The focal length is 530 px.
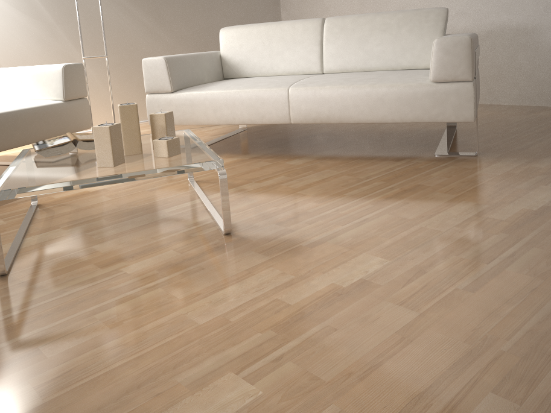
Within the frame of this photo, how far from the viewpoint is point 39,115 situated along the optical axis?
8.91 feet

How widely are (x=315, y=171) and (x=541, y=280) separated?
129 cm

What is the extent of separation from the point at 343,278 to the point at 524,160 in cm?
141

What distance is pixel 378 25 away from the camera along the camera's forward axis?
2978 millimetres

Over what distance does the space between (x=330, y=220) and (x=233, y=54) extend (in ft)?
6.17

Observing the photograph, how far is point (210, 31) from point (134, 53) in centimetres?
83

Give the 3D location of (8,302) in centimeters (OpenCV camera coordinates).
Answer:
(-69, 24, 143)

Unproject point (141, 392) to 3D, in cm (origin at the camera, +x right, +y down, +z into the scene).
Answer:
(-25, 34, 104)

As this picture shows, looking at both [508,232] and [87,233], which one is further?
[87,233]

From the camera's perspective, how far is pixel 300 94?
2608mm

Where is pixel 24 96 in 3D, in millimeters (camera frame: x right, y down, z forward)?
(-1441, -627, 2966)

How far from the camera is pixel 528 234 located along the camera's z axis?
1594 millimetres

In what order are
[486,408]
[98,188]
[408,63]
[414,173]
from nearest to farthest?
[486,408], [414,173], [98,188], [408,63]

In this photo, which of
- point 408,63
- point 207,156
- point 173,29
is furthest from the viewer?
point 173,29

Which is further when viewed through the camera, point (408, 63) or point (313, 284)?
point (408, 63)

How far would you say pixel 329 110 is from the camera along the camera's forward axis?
8.45ft

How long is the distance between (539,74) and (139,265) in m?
3.34

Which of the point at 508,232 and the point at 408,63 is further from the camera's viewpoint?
the point at 408,63

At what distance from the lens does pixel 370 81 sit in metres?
2.51

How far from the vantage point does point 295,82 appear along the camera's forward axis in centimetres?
272

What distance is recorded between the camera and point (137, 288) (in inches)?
57.2

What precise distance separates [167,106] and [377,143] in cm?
121

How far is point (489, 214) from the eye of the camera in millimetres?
1774
